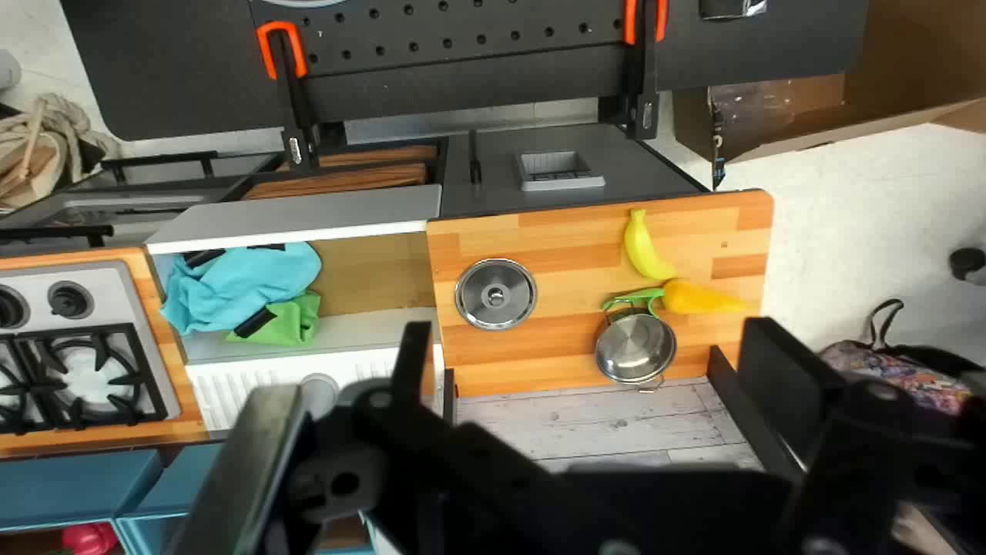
Would a person carrying the yellow banana at 655,268 over to the lid at 494,286 have to move it toward the right or the left side of the photo?
Left

Does the lid at 494,286 measure narrower than 4 cm? (yes/no)
No

